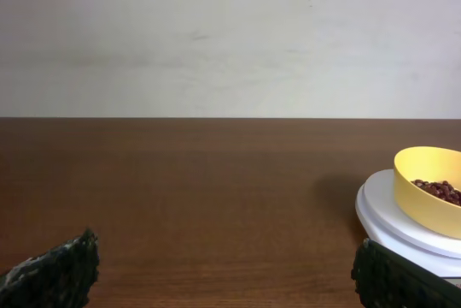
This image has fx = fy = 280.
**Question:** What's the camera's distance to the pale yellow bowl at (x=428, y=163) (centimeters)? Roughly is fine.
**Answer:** 34 cm

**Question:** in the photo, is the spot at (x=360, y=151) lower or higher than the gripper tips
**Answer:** higher

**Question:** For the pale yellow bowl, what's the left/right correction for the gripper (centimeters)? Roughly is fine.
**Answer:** right by 24 cm

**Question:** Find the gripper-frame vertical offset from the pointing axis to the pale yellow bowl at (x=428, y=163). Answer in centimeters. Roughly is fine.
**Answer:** down by 9 cm

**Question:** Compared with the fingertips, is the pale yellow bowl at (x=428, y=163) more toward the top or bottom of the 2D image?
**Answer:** top

